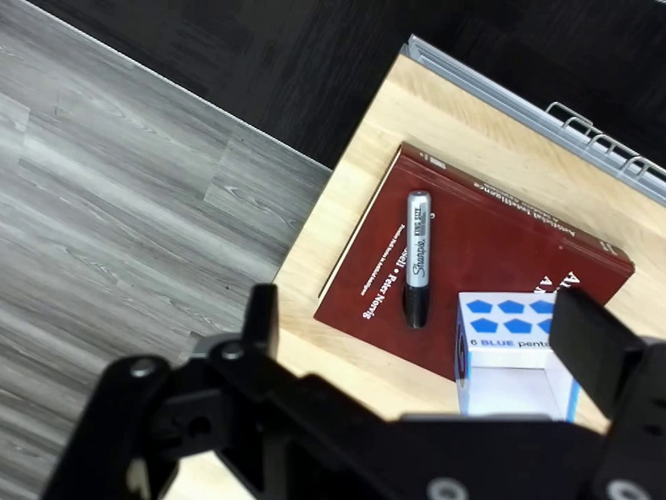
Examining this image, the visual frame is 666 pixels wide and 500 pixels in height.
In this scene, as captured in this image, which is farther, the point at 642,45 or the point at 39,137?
the point at 39,137

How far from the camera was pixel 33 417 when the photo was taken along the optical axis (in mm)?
1976

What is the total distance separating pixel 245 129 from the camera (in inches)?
54.38

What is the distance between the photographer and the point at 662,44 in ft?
3.900

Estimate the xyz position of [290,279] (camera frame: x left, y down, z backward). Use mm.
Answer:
(47, 33, -561)

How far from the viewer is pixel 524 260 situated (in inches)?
18.86

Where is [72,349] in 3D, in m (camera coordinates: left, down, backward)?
(0.932, 0.357, -1.798)

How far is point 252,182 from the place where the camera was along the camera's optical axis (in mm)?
1446

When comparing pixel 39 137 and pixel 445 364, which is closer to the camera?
pixel 445 364

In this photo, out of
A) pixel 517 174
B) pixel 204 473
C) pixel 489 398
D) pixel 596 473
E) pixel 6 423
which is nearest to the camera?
pixel 596 473

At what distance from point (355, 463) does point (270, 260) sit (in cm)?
149.0

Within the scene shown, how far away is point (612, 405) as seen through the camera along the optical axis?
13.1cm

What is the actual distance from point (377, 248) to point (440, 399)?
0.233 metres

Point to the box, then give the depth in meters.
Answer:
[499,323], 0.457 meters

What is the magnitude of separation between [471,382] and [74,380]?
1825 mm

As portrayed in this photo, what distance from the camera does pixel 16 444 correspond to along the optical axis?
206.1 cm

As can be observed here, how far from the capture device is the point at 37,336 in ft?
5.877
